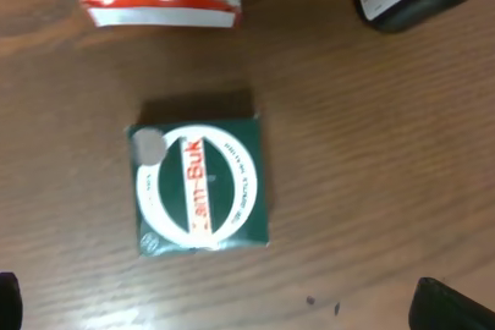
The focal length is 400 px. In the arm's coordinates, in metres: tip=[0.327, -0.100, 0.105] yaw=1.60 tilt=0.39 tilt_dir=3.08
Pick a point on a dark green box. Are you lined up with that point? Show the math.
Dark green box: pixel (198, 177)
Going straight down, the gripper lands at: (208, 229)
Error right in the image: about -0.005 m
Error up in the image: about 0.024 m
Image right, in the arm's axes = (cos(yaw), sin(yaw)) = (cos(1.60), sin(1.60)) = (-0.029, 1.000)
Image up, in the arm's axes = (-sin(yaw), cos(yaw)) = (-1.000, -0.029)
Move = error right * image right + error up * image up = -0.005 * (-0.029, 1.000) + 0.024 * (-1.000, -0.029) = (-0.024, -0.006) m
Target = tip + move = (0.327, -0.100) + (-0.024, -0.006) = (0.303, -0.106) m
Length of the move = sqrt((-0.024)^2 + (-0.006)^2) = 0.025 m
Lined up (within 0.02 m)? 0.025 >= 0.02, so no
